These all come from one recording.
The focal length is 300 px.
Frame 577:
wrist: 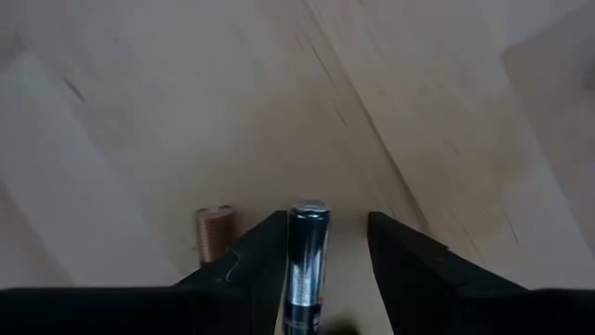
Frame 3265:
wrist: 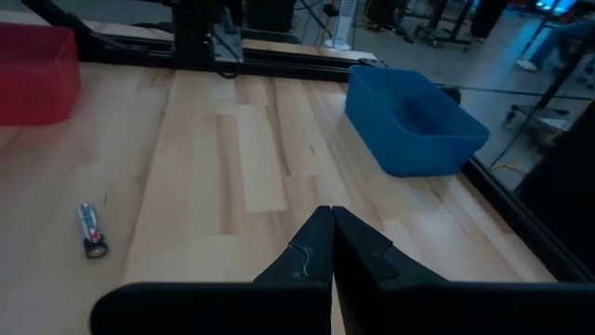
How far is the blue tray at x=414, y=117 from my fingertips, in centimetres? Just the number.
42.5
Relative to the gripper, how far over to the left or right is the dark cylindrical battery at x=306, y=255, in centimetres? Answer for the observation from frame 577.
0.8 left
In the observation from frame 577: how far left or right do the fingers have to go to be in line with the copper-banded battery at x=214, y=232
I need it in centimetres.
4.1 left
